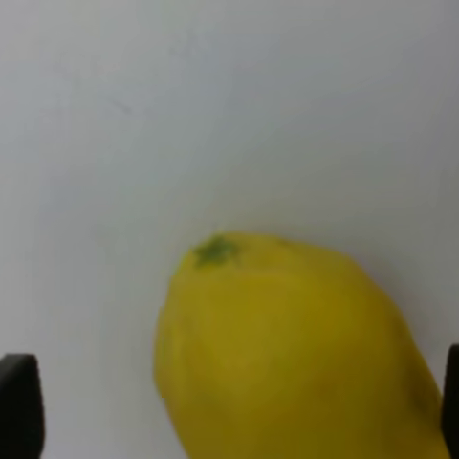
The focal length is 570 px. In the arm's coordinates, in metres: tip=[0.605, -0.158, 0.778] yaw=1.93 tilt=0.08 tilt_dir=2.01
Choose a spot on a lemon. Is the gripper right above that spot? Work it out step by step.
Lemon: at (287, 359)
Where the gripper would land: (242, 375)
Gap right in the image ~ 0.010 m
Gap up in the image ~ 0.003 m
Image right, in the arm's axes = (cos(yaw), sin(yaw)) = (cos(1.93), sin(1.93)) = (-0.352, 0.936)
Image up, in the arm's axes = (-sin(yaw), cos(yaw)) = (-0.936, -0.352)
Move = gap right * image right + gap up * image up = 0.010 * (-0.352, 0.936) + 0.003 * (-0.936, -0.352) = (-0.006, 0.008) m
New position = tip + move = (0.605, -0.158) + (-0.006, 0.008) = (0.599, -0.150) m
Length of the move = sqrt((-0.006)**2 + 0.008**2) = 0.010 m
Lined up (within 0.02 m)? 0.010 < 0.02, so yes
